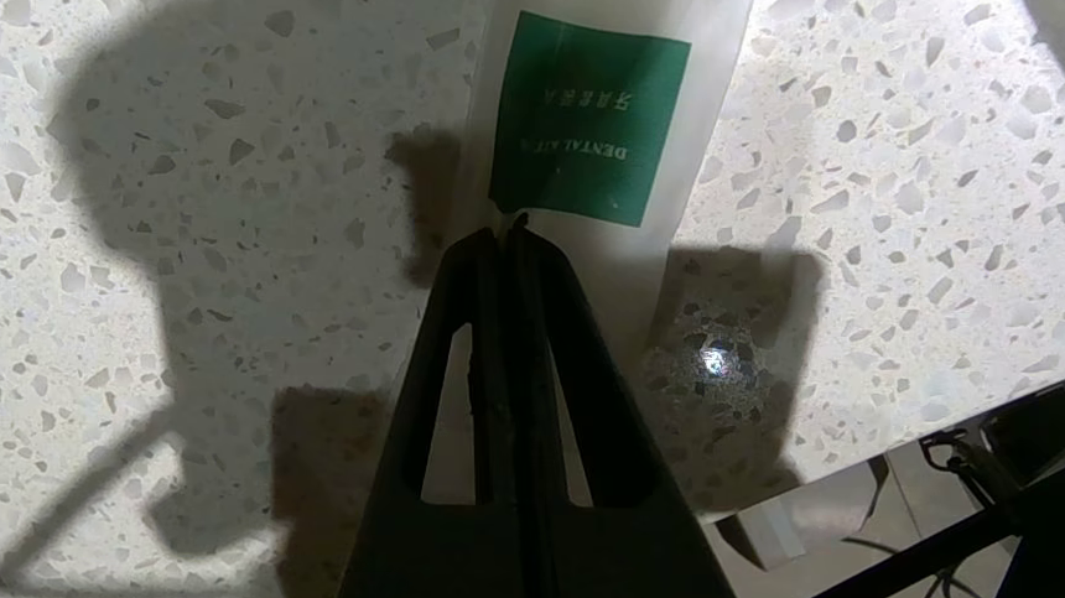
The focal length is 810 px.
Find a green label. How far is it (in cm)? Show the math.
Location: (591, 84)
Endpoints: (568, 212), (602, 31)
Span in the image = √((602 − 568)² + (212 − 31)²) = 184 px
Physical span ≈ 2.7 cm
Depth = focal length × physical span / span in the image = 810 × 2.7 / 184 = 11.9 cm
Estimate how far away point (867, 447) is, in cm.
14.9
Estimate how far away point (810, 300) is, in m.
0.137
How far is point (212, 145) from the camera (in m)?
0.131
